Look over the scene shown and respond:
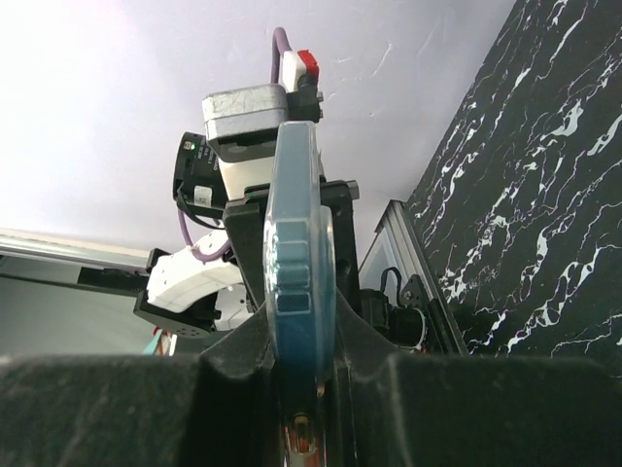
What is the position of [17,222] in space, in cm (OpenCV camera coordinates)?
(-65.2, -3.3, 83.6)

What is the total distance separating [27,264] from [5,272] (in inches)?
6.17

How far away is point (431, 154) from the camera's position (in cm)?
74.2

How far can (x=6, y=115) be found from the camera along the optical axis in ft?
2.24

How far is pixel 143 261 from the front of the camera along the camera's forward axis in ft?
2.90

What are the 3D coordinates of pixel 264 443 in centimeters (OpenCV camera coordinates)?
(-0.8, 3.6, 6.7)

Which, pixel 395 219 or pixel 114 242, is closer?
pixel 395 219

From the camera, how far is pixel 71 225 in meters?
0.85

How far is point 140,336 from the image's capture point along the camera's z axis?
9.853 ft

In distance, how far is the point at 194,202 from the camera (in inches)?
11.61

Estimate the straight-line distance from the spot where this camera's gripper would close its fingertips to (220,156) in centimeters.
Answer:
10.6

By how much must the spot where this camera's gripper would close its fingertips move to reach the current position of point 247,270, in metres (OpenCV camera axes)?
(-0.036, 0.000, 0.071)

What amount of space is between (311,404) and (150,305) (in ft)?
1.51

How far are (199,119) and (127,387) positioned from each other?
0.73 m

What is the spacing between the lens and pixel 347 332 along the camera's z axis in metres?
0.09

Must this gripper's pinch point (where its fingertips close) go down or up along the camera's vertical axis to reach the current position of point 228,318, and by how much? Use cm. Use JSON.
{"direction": "down", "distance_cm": 9.7}

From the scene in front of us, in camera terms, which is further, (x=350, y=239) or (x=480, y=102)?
(x=480, y=102)

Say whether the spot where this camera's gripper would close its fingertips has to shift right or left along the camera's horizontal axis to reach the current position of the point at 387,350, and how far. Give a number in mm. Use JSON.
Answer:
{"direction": "right", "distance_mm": 18}

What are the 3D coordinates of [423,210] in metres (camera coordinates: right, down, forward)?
(0.207, -0.050, 0.707)

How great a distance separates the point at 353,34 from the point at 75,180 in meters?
0.61

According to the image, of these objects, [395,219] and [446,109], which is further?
[395,219]

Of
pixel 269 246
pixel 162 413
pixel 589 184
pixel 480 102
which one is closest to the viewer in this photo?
pixel 162 413

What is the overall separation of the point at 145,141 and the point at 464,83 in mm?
590

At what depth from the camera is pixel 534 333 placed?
16.35 inches

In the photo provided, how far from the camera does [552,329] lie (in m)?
0.39

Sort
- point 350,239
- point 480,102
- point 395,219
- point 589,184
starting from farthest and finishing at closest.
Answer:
point 395,219
point 480,102
point 589,184
point 350,239

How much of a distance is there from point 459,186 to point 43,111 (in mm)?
737
